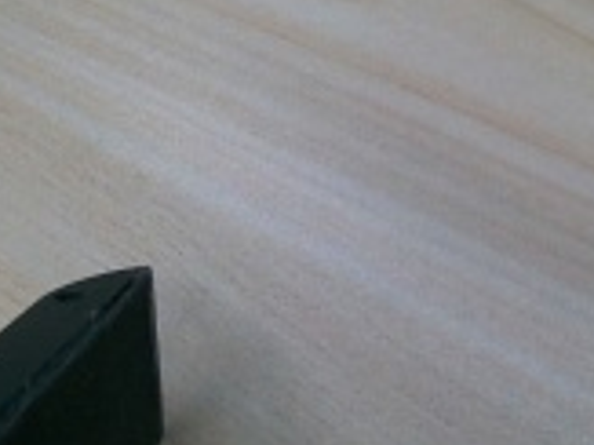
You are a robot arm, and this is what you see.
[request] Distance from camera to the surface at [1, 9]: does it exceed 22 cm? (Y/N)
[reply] N
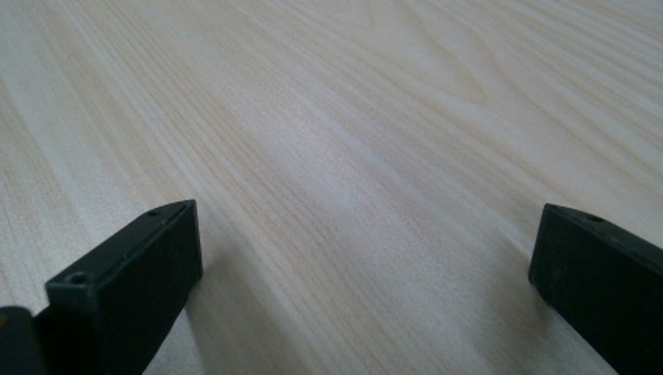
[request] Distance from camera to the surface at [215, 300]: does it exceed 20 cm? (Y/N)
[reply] N
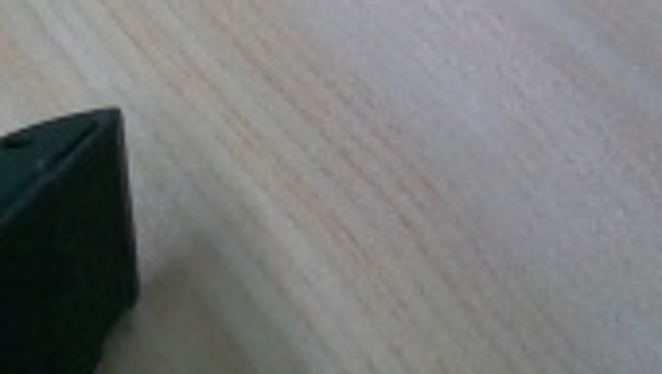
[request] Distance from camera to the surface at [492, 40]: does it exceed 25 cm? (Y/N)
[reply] N
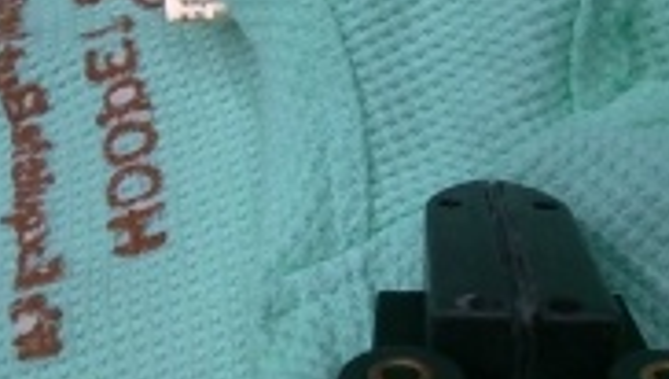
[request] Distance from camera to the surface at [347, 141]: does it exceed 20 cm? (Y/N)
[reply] N
